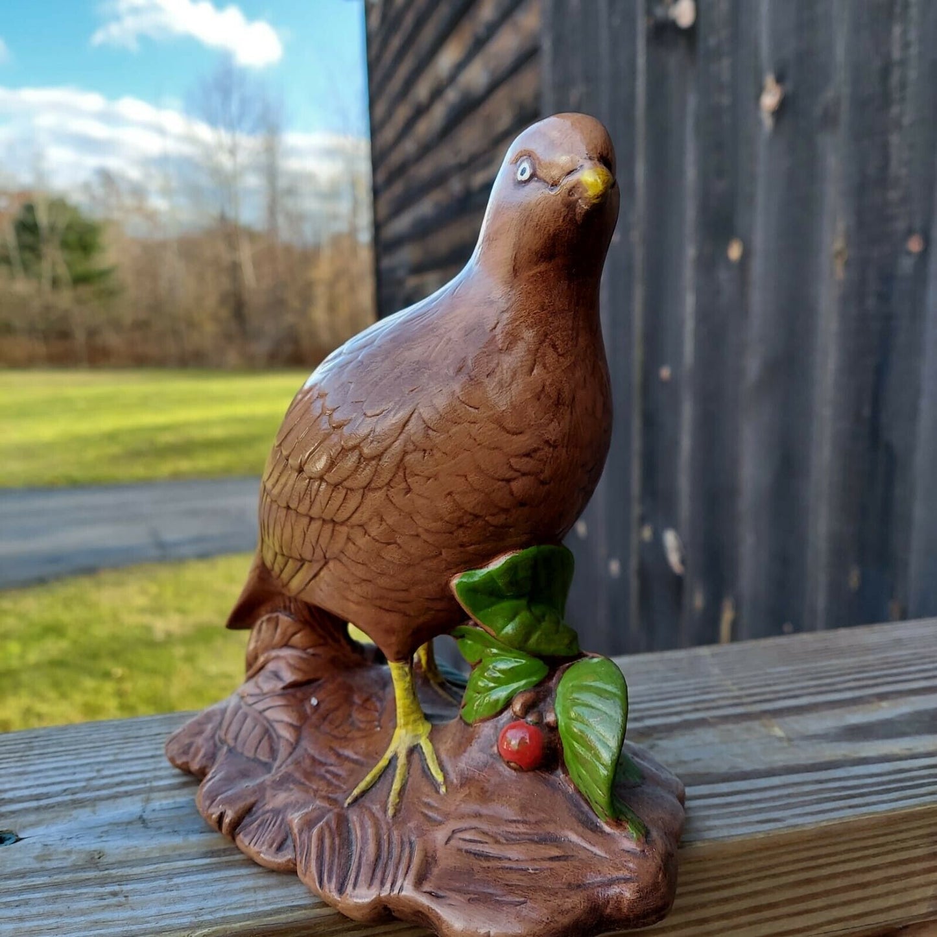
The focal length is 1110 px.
- Find the difference in distance from the camera, the spot at (851,734) versus the spot at (493,360). [millimeters] Number only.
= 72
- Has the ceramic bird figurine at (449,427) got more than 200 mm of space between it and the camera?
= Yes.
- Tell me the distance between the camera and the green leaf at (593,728). [millimeters] Number only.
= 332
- What's the distance from my viewpoint to the spot at (482,564), in millimeters? Number only.
= 347
- Kindly provide the distance between the green leaf at (593,728) and the ceramic bird figurine at (449,427). [millimeters] Number only.
= 99
- Using depth, how far is the spot at (482,564) from the spot at (851,734), in millimeters? Number only.
= 163
- What is the Euclidean distance between the spot at (493,360) and the spot at (613,707), in millimeters? Number only.
= 110
